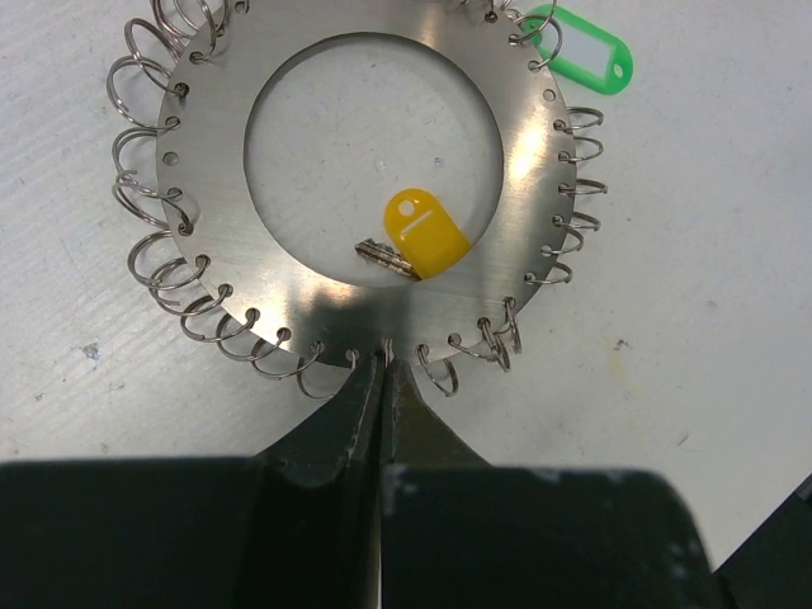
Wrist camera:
Operator: How much left-right adjustment before the fingers are lined up with the yellow key?
Robot: 11 millimeters to the right
Operator: how far is the glossy green key tag away from the gripper tips
Robot: 146 millimeters
Operator: What advance is still needed to bring the fingertips level with the yellow key?
Robot: 51 millimeters
